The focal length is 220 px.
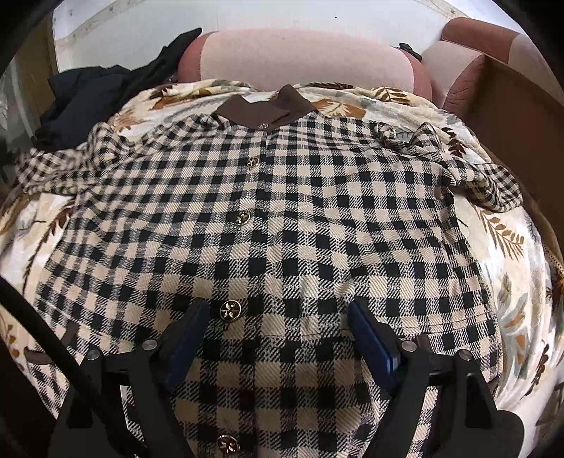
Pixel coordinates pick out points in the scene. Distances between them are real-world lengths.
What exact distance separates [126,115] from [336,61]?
57.9cm

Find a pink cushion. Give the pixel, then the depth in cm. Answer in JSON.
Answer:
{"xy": [300, 56], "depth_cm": 42.7}

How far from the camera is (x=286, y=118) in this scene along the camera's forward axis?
1.002ft

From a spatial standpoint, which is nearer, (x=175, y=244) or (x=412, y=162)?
(x=175, y=244)

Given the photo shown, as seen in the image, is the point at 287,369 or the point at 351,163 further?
the point at 351,163

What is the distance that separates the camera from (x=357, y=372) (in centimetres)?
9.7

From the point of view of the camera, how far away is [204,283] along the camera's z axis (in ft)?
0.459

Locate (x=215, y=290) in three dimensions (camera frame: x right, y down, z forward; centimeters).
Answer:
(-4.1, 3.2, 13.6)

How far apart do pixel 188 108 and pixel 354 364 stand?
0.533 metres

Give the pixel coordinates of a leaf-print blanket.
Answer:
(511, 247)

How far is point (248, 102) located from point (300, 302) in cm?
36.0

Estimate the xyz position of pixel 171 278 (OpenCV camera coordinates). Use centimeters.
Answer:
(-7.9, 2.6, 14.4)

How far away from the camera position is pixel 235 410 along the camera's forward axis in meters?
0.091

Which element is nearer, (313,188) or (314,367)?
(314,367)

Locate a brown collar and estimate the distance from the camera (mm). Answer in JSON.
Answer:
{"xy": [268, 109], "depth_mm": 319}

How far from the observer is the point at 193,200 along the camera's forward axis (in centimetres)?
20.3

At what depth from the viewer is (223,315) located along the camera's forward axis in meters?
0.124

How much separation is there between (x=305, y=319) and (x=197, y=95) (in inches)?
22.94

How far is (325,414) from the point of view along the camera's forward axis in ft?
0.287

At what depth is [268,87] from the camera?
49.2cm

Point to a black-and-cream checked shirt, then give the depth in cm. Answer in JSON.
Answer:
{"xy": [282, 218], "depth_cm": 17.9}
